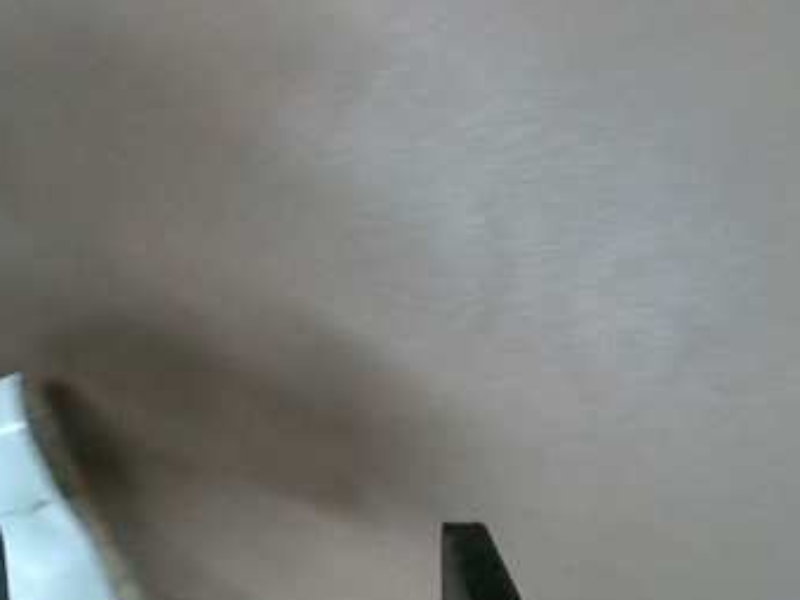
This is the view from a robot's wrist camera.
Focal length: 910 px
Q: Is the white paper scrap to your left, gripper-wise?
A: Yes
